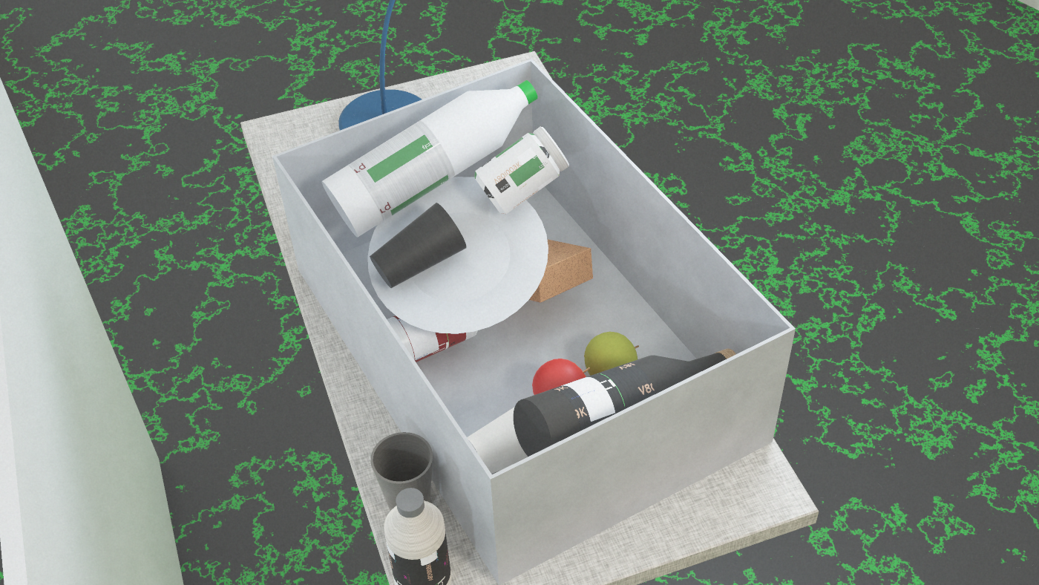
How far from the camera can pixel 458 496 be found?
4.835 ft

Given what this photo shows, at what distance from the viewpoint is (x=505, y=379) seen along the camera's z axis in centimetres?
167.3

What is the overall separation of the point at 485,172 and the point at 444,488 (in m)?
0.417

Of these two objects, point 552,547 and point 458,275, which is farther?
point 458,275

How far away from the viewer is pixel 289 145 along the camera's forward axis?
2017 mm

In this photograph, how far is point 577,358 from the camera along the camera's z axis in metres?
1.694

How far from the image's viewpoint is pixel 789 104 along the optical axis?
3.309 m

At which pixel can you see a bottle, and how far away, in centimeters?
(600, 397), 141.5 centimeters

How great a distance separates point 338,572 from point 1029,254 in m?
1.736

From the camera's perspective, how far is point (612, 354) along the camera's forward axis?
5.282 ft

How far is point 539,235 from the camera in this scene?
1673 millimetres

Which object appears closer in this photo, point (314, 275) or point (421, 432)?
point (421, 432)

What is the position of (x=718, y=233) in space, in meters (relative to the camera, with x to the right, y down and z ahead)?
(0.476, -0.141, 2.990)

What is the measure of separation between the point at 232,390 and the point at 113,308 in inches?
15.74

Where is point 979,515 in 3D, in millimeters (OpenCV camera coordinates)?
(899, 435, 2442)

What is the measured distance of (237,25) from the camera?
362.3cm

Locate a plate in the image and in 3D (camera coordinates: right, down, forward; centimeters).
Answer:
(472, 272), at (-6.3, -2.6, 166.4)

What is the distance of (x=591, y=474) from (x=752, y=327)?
10.97 inches

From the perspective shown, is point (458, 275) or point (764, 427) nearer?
point (764, 427)
